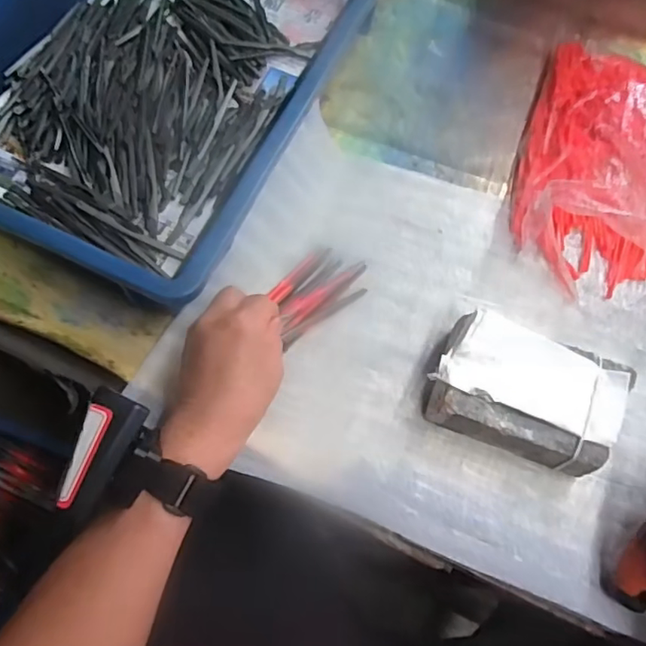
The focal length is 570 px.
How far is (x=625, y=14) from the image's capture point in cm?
67.6

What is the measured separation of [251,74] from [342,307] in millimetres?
249

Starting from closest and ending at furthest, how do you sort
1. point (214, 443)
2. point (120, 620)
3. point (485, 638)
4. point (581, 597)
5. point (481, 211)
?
1. point (120, 620)
2. point (214, 443)
3. point (581, 597)
4. point (485, 638)
5. point (481, 211)

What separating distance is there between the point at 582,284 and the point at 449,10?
324mm

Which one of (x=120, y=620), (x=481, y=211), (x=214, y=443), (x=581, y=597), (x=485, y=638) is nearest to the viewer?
(x=120, y=620)

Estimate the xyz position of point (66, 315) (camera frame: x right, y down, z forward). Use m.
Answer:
(-0.197, -0.005, 0.419)

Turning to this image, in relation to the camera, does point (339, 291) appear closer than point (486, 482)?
No

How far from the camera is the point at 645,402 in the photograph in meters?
0.454

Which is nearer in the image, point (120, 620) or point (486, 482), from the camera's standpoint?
point (120, 620)

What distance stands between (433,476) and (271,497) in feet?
0.394

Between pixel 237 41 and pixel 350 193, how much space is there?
0.626ft

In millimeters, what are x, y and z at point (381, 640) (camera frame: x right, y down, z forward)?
(42, 239, 419)

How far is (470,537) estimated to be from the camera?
1.256ft

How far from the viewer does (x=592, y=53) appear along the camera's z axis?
56.7 cm

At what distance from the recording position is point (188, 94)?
19.84 inches

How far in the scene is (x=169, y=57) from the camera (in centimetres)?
52.0

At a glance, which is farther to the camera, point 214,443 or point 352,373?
point 352,373

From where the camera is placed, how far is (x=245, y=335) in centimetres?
34.1

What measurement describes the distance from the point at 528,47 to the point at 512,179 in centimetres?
17.9

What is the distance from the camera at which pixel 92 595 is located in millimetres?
274

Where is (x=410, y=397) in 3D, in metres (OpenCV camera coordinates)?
(0.064, 0.057, 0.428)

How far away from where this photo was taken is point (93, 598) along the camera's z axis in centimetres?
27.4

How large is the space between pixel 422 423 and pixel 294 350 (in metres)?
0.109
